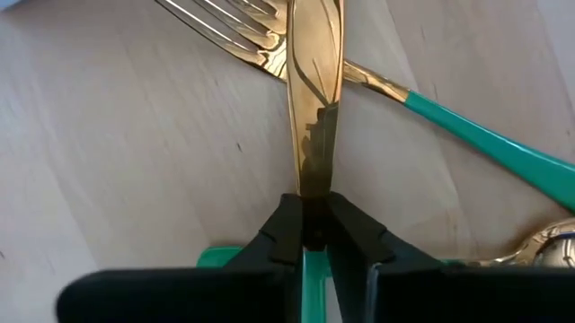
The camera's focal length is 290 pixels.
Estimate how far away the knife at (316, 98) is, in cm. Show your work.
Physical size ≈ 1.5 cm
Edge pixels: (288, 98), (339, 98)
Apparent size = 339 - 288 = 51 px
Depth = focal length × physical size / apparent size = 290 × 1.5 / 51 = 8.5 cm
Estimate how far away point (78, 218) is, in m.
0.098
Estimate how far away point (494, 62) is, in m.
0.087
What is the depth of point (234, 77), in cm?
9.0
